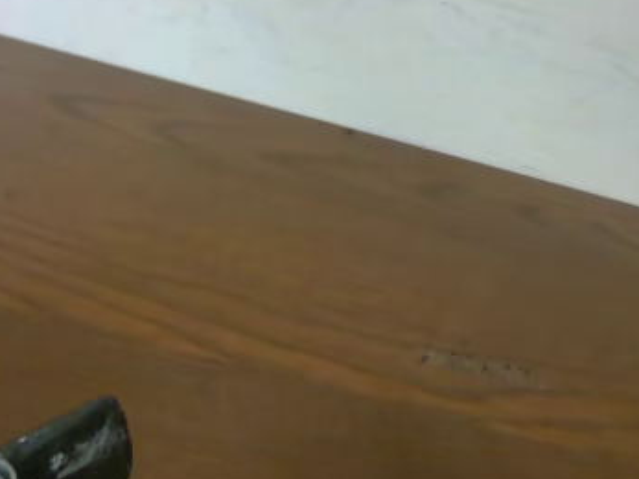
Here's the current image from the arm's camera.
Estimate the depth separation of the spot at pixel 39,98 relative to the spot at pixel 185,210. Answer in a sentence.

The offset in depth of the spot at pixel 39,98 relative to the spot at pixel 185,210 is 10.5 centimeters.

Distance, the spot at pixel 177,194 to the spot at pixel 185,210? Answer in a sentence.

The Euclidean distance from the spot at pixel 177,194 to the spot at pixel 185,210 measures 2.3 centimeters.

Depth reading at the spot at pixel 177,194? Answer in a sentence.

The spot at pixel 177,194 is at a depth of 45.5 centimeters.

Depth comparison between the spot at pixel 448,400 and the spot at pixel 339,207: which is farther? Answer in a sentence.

Of the two, the spot at pixel 448,400 and the spot at pixel 339,207, the farther is the spot at pixel 339,207.

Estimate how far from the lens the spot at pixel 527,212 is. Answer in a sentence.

The spot at pixel 527,212 is at a depth of 51.8 centimeters.

